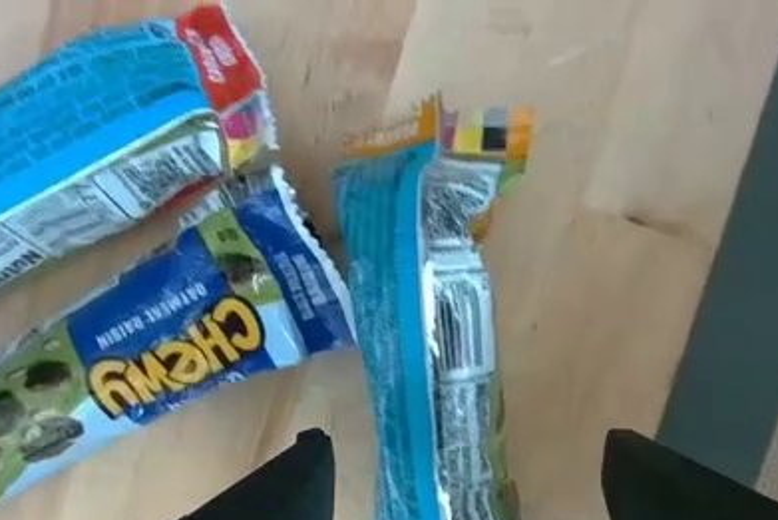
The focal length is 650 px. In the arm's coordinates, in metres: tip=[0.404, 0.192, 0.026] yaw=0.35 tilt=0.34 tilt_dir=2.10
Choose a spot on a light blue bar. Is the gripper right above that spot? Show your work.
Light blue bar: pixel (436, 419)
Where the gripper would land: (483, 452)
Error right in the image ≈ -0.008 m
Error up in the image ≈ 0.006 m
Image right, in the arm's axes = (cos(yaw), sin(yaw)) = (cos(0.35), sin(0.35)) = (0.939, 0.343)
Image up, in the arm's axes = (-sin(yaw), cos(yaw)) = (-0.343, 0.939)
Move = error right × image right + error up × image up = -0.008 × (0.939, 0.343) + 0.006 × (-0.343, 0.939) = (-0.010, 0.003) m
Target = tip + move = (0.404, 0.192) + (-0.010, 0.003) = (0.394, 0.195) m
Distance to move = √((-0.010)² + 0.003²) = 0.010 m
Lined up (within 0.02 m)? 0.010 < 0.02, so yes
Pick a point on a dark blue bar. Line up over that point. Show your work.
Dark blue bar: pixel (48, 409)
Where the gripper would land: (483, 452)
Error right in the image ≈ -0.081 m
Error up in the image ≈ 0.007 m
Image right, in the arm's axes = (cos(yaw), sin(yaw)) = (cos(0.35), sin(0.35)) = (0.939, 0.343)
Image up, in the arm's axes = (-sin(yaw), cos(yaw)) = (-0.343, 0.939)
Move = error right × image right + error up × image up = -0.081 × (0.939, 0.343) + 0.007 × (-0.343, 0.939) = (-0.078, -0.021) m
Target = tip + move = (0.404, 0.192) + (-0.078, -0.021) = (0.326, 0.171) m
Distance to move = √((-0.078)² + (-0.021)²) = 0.081 m
Already lined up (within 0.02 m)? 0.081 ≥ 0.02, so no
